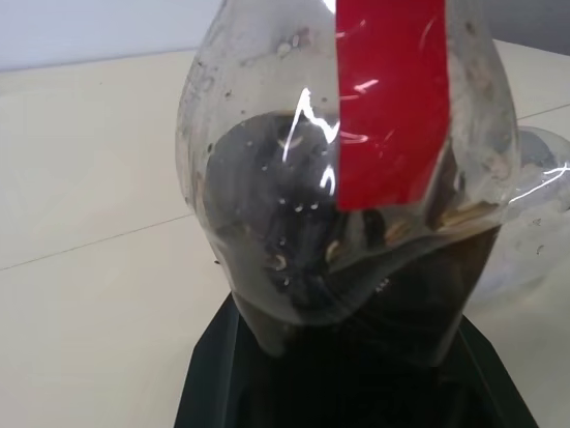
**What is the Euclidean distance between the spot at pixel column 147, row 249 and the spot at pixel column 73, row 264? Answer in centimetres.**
3.5 cm

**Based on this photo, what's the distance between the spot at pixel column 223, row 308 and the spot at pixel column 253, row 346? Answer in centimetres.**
1.2 cm

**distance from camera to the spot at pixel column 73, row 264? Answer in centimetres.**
20.0 cm

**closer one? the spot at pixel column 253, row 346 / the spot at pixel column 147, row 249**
the spot at pixel column 253, row 346

